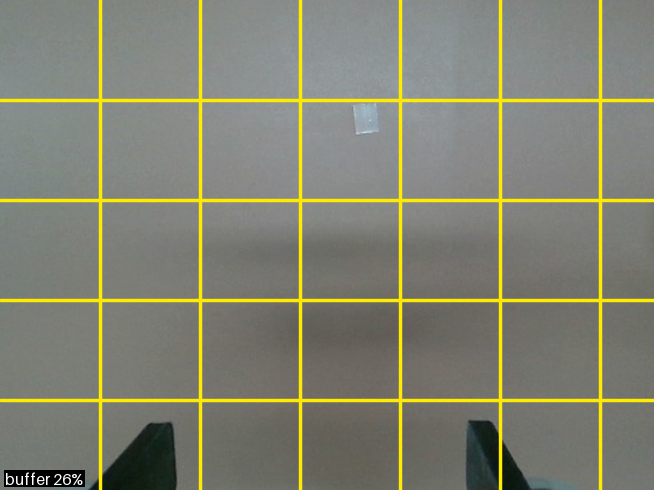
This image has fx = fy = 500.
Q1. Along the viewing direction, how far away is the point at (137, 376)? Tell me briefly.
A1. The depth of the point at (137, 376) is 59.1 centimeters.

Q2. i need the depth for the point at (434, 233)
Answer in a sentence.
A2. In this image, the depth of the point at (434, 233) is roughly 52.9 centimeters.

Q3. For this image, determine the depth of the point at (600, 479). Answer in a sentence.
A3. The distance from the camera to the point at (600, 479) is 56.8 centimeters.

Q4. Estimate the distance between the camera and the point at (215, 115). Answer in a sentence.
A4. The distance between the lens and the point at (215, 115) is 52.1 centimeters.

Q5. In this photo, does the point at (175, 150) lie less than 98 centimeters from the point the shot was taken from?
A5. yes

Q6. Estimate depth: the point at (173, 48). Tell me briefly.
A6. The depth of the point at (173, 48) is 50.9 centimeters.

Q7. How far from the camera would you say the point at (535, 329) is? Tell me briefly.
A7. The point at (535, 329) sits 54.2 centimeters from the camera.

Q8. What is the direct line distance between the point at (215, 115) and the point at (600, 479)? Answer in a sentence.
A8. The Euclidean distance from the point at (215, 115) to the point at (600, 479) measures 60.6 centimeters.

